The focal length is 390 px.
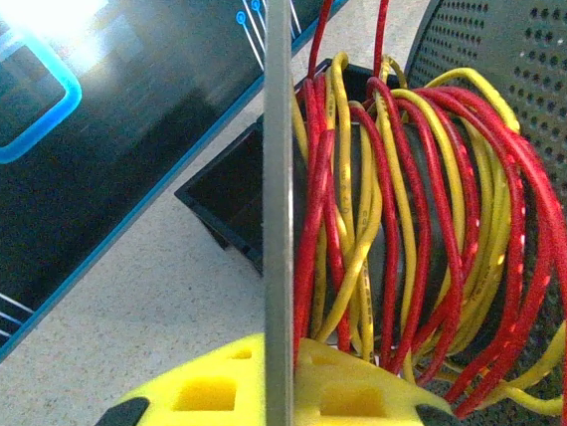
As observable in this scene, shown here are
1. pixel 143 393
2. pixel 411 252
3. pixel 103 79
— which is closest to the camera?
pixel 143 393

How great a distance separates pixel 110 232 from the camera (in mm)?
534

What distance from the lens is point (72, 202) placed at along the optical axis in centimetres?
48.6

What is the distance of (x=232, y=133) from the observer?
565mm

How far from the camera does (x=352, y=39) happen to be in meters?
0.616

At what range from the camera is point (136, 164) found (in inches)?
21.15

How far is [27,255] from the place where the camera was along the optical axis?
0.463 meters

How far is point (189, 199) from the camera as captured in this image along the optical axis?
15.17 inches

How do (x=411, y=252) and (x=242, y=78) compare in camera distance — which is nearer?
(x=411, y=252)

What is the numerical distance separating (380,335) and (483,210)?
0.044m

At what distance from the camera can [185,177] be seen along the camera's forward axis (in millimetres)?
536

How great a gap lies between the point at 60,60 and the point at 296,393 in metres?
0.486

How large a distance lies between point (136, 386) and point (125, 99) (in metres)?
0.348

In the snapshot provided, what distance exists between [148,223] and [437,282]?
455 mm

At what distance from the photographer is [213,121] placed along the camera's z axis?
2.014ft

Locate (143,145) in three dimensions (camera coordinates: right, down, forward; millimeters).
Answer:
(-195, -94, 537)

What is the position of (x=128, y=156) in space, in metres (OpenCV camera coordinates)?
(-0.211, -0.077, 0.525)

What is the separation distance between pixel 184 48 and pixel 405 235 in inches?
20.64

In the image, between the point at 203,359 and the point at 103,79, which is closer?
the point at 203,359

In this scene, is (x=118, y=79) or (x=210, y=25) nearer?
(x=118, y=79)

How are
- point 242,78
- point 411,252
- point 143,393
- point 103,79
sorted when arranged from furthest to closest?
point 242,78
point 103,79
point 411,252
point 143,393

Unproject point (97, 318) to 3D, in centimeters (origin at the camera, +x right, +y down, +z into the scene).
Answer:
(-21.2, 12.0, 43.3)

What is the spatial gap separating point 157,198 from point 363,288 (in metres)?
0.475
